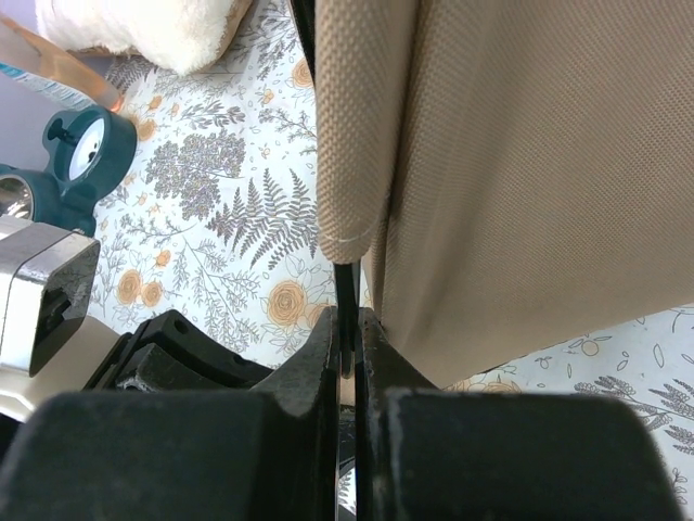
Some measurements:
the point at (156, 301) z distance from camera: 0.442m
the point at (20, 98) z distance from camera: 0.582m
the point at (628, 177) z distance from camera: 0.123m
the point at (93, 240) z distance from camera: 0.161m
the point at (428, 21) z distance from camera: 0.070m
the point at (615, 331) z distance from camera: 0.255m
